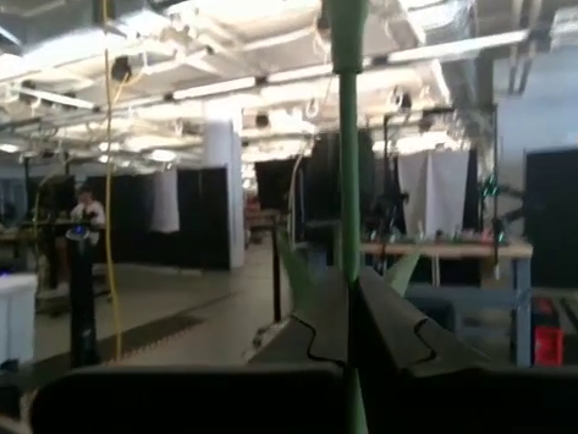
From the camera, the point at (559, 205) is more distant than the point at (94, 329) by 172 cm.
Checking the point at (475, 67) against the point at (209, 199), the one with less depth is the point at (475, 67).
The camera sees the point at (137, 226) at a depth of 573 cm.
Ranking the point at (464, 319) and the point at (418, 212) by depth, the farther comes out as the point at (418, 212).
